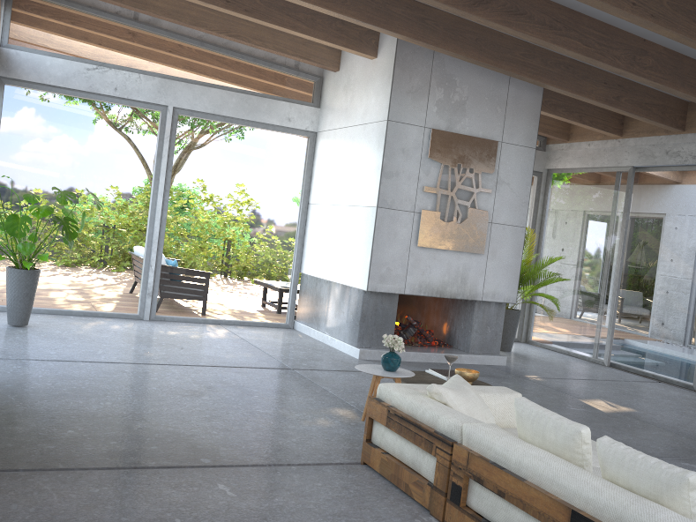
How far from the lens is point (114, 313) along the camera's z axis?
969 cm

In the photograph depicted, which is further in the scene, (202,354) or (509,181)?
(509,181)

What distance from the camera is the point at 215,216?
1014cm

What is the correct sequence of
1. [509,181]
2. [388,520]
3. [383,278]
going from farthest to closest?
1. [509,181]
2. [383,278]
3. [388,520]

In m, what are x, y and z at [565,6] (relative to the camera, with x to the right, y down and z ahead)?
(2.04, -2.40, 7.31)

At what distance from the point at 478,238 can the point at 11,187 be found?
215 inches

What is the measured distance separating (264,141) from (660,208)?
17.2 ft

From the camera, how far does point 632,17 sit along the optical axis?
20.4 feet

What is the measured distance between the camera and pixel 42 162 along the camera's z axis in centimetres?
925

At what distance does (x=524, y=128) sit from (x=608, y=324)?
10.3 ft

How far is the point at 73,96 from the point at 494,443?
7425 mm

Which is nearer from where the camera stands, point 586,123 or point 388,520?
point 388,520

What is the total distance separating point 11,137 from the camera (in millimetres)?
9089

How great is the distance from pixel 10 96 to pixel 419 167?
4.76 metres

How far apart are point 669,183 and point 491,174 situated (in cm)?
255

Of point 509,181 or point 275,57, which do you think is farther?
point 275,57

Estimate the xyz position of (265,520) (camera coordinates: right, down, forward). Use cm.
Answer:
(-39, 123, 373)

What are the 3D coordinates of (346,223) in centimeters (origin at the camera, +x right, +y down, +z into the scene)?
(-2, -45, 940)

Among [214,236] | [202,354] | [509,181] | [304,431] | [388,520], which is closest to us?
[388,520]

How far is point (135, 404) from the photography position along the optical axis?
5.62 m

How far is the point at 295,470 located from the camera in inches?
179

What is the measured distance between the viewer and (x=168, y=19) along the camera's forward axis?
919cm

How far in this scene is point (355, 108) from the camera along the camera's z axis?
9.45 meters
